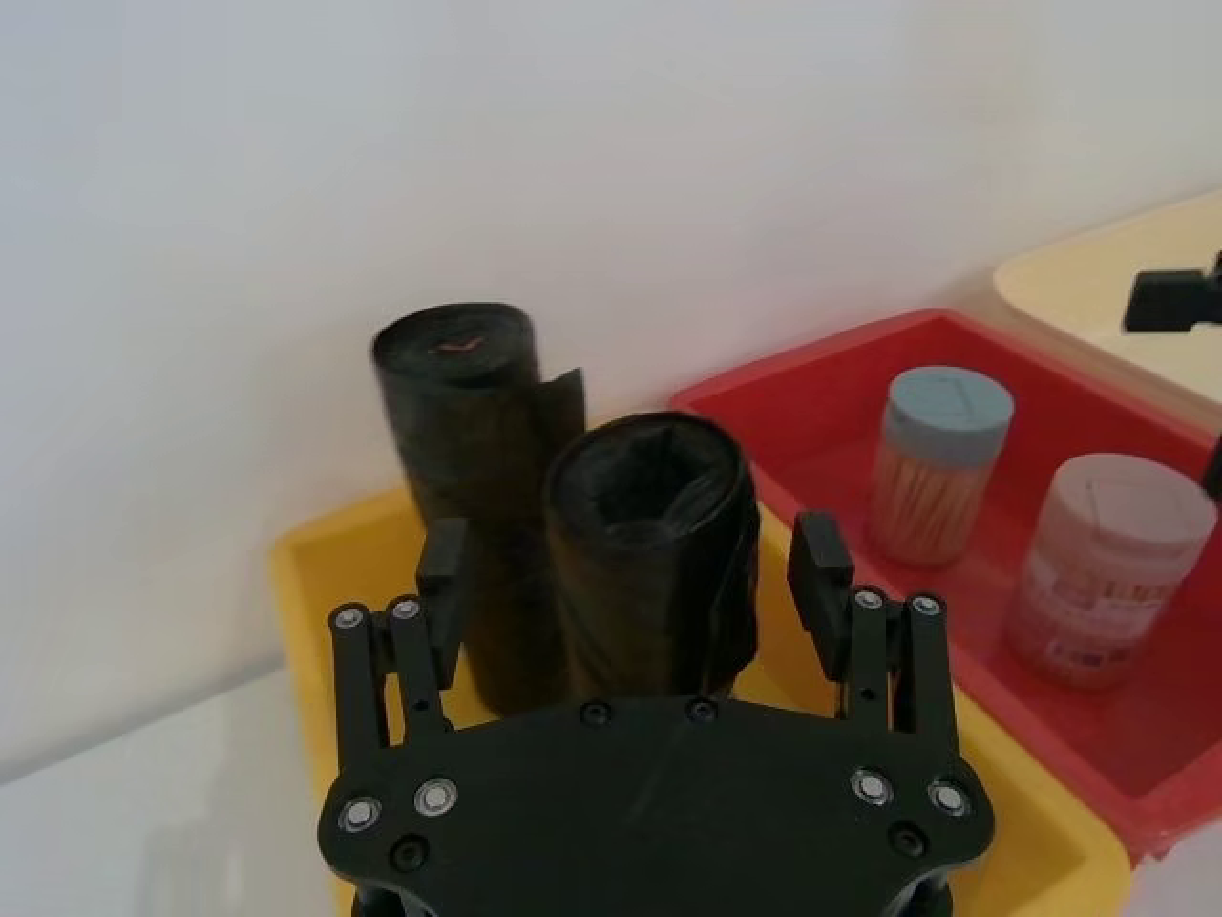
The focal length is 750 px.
Measured along its longest side, the pink-lidded jar at (1127, 524) is about 9 cm.
Seen from the camera, the pink-lidded jar at (1127, 524) lies at a depth of 25 cm.
